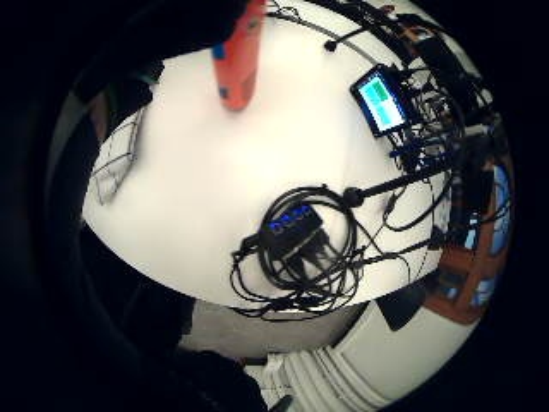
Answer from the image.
[INFO] pixel (201, 145) depth value (mm): 155
[INFO] Distance (pixel (292, 153), pixel (259, 115)) (mm): 76
[INFO] depth to pixel (249, 203) (mm): 172
[INFO] closer to viewer pixel (352, 109) vs pixel (234, 136): pixel (234, 136)
